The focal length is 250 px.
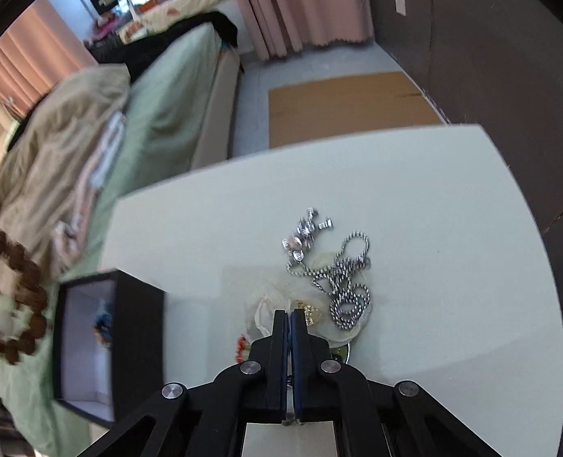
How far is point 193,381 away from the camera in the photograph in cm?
15.4

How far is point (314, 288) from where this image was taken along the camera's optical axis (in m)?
0.17

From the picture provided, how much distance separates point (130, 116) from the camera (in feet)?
1.47

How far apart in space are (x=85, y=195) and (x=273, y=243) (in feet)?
1.10

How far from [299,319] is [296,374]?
0.113 feet

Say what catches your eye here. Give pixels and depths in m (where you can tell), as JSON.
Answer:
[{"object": "silver chain", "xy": [344, 283]}, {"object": "box", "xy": [136, 336], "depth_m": 0.148}, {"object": "pale pouch", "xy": [266, 316], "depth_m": 0.165}, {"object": "bracelet", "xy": [5, 299]}]

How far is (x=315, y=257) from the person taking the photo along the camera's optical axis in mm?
176

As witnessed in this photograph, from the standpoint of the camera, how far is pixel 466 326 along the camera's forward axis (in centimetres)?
12.1

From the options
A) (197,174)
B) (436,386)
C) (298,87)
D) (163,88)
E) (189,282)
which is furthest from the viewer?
(298,87)

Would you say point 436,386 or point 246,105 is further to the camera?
point 246,105

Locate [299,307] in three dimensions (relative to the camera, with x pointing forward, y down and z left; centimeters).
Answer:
(16.2, 5.2, -1.2)

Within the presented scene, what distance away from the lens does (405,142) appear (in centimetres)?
20.1

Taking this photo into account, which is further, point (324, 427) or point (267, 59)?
point (267, 59)

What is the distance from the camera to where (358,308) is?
0.15m

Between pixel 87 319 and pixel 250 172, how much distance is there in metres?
0.23

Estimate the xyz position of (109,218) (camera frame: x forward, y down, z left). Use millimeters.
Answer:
(296, -21, 243)

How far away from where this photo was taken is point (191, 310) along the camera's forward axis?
183 millimetres

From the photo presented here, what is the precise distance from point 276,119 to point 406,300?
3.239 feet
